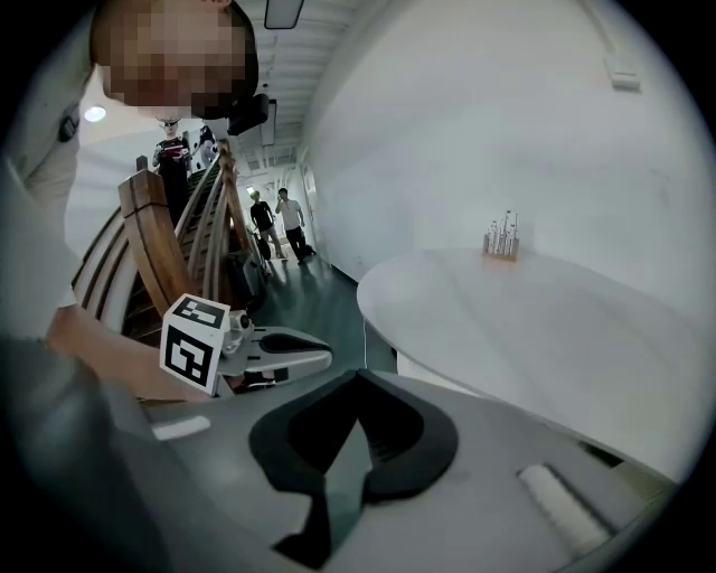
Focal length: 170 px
what's the real distance point 310,322 to point 285,141
Report lengths in feet. Tell me briefly.
About 10.2 ft.
Find the distance between point 236,196 and point 486,386. Report lengths in feet. Answer in a sentence.
They're about 9.9 ft apart.
Where along the depth axis is point 299,144, counting from the camera in feet? Tell me briefly.
Roughly 8.4 ft from the viewpoint.
How far away does point 217,187 sit from the point where this was shot in feet? Answer in a sentence.
It's about 4.4 ft away.
the depth at point 236,196 in feet? Tell me briefly.
Depth: 6.5 ft.
Judging from the image, how far is point 299,144 from point 217,187 in feet? Answer in a sentence.
I'd say 6.8 ft.
Tell me the distance from the viewpoint to point 310,322. Report lengths in feet. Answer in a sentence.
I'd say 5.2 ft.
